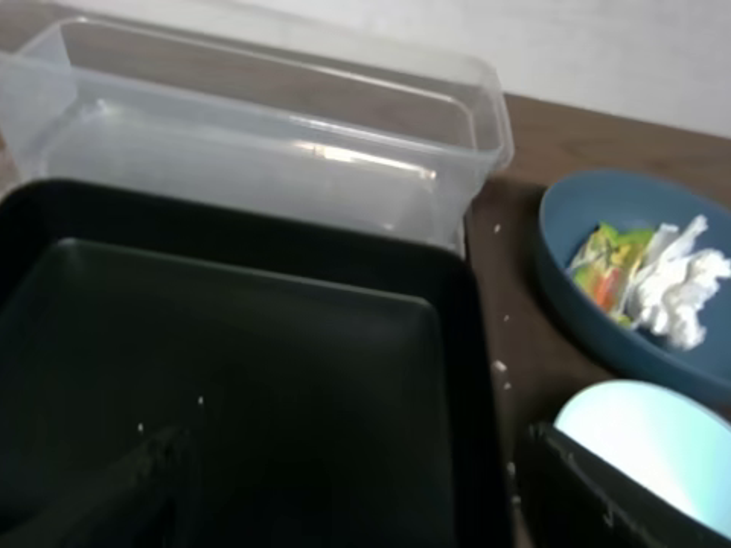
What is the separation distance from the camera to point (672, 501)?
0.257 metres

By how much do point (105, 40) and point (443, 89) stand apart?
251mm

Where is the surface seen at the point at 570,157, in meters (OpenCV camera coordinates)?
(0.208, -0.119, 0.508)

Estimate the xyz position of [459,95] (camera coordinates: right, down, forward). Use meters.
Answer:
(0.067, -0.129, 0.359)

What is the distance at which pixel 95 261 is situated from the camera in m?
0.293

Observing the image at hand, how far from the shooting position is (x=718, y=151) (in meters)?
0.590

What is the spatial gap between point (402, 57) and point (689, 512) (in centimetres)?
32.3

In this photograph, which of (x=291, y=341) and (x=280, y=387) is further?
(x=291, y=341)

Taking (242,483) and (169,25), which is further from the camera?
(169,25)

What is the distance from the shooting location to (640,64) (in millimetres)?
560

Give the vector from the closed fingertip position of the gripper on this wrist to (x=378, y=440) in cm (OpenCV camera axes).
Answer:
(1.0, 5.2, 15.8)

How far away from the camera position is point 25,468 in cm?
20.9

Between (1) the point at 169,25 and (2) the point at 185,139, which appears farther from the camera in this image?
(1) the point at 169,25

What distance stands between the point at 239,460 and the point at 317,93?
27.0 centimetres

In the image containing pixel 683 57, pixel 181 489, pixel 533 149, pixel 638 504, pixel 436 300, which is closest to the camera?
pixel 638 504

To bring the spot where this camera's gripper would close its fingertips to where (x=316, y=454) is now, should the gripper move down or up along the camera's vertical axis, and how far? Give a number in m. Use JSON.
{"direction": "down", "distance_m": 0.054}

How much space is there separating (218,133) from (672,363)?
0.909ft

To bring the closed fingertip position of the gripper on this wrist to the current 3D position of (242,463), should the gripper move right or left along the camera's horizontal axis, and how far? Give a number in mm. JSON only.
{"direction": "left", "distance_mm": 54}

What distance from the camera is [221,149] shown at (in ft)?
0.930

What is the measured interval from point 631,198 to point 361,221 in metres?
0.238

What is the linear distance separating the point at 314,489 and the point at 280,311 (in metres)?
0.106

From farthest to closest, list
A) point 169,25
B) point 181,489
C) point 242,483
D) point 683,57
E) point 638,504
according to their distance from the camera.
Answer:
point 683,57 → point 169,25 → point 242,483 → point 181,489 → point 638,504

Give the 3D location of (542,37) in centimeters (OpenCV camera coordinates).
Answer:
(19.2, -25.7, 53.9)

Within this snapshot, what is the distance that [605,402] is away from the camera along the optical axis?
263 millimetres

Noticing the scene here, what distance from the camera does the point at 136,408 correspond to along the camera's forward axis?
0.777 feet

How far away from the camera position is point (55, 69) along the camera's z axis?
24.7 cm

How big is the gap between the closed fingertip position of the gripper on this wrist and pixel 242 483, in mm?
152
